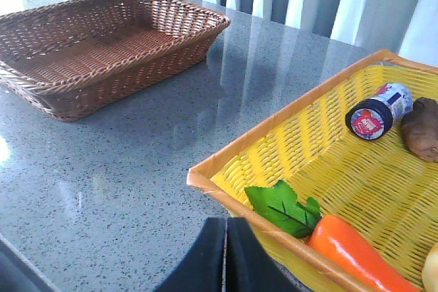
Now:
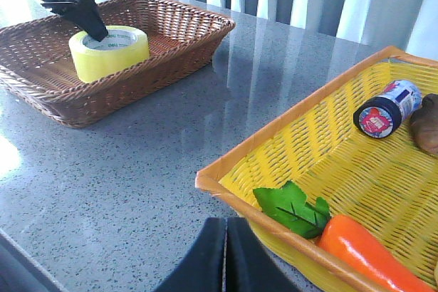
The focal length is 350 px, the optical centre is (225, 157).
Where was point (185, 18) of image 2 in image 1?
[180, 14]
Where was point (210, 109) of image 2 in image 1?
[203, 106]
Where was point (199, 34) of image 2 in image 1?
[193, 30]
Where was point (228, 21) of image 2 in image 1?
[223, 18]
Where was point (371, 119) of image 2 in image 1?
[363, 120]
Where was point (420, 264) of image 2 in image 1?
[408, 266]
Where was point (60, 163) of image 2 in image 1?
[49, 156]
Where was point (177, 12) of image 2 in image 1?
[172, 7]
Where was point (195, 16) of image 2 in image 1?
[190, 12]
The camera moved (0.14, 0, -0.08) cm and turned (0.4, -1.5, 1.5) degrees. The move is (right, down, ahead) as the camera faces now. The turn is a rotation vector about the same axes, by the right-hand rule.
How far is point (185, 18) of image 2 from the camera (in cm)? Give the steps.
Same point in image 1: (180, 14)
Lens distortion: small
Without the rotation = (180, 14) rotated by (-0.4, 1.5, -1.5) degrees = (186, 18)
Disparity in x = 186 - 185 = 1 px, too small to triangulate
Estimated depth: about 63.7 cm
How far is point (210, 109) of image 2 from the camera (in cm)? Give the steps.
Same point in image 1: (203, 106)
Lens distortion: small
Without the rotation = (203, 106) rotated by (-0.4, 1.5, -1.5) degrees = (211, 109)
Disparity in x = 211 - 210 = 1 px, too small to triangulate
Estimated depth: about 49.4 cm
